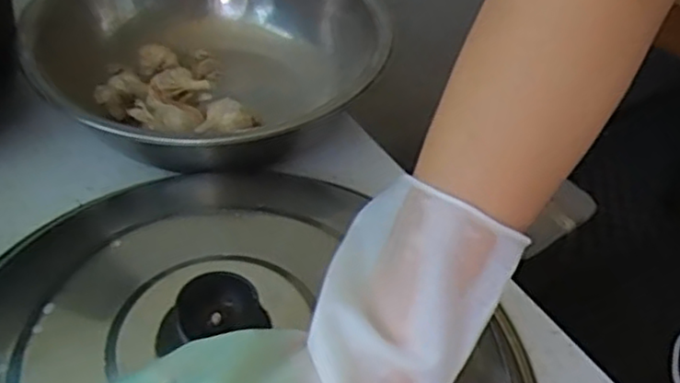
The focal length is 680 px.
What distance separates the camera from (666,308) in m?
1.427

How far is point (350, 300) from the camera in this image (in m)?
0.314

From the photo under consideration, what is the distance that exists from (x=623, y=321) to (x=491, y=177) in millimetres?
1294

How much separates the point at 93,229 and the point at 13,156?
118mm

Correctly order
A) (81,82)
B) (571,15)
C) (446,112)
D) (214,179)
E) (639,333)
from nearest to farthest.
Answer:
(571,15) < (446,112) < (214,179) < (81,82) < (639,333)

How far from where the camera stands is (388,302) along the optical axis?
0.307 m

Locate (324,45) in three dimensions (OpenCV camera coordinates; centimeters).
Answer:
(-1.3, -12.2, 56.9)

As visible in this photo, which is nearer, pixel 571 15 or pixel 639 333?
pixel 571 15

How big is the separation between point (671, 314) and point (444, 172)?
131.9 centimetres

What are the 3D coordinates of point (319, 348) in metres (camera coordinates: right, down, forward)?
(-0.009, 0.068, 0.295)

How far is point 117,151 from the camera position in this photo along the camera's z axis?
1.694ft

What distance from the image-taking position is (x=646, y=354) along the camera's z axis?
4.630 ft

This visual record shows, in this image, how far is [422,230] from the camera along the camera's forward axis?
0.298 metres

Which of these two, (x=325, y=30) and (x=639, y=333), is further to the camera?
(x=639, y=333)

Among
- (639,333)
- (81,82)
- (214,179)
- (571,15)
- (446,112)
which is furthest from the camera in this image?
(639,333)

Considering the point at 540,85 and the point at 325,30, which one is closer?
the point at 540,85

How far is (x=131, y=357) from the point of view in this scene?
357 millimetres

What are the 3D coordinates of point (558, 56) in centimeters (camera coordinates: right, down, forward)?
(8.8, -5.4, 27.6)

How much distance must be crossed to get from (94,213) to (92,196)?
0.044 metres

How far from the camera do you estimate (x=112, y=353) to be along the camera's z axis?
0.366m

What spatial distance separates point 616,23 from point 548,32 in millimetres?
27

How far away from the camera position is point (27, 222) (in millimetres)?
476

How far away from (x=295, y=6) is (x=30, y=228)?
28.0 cm
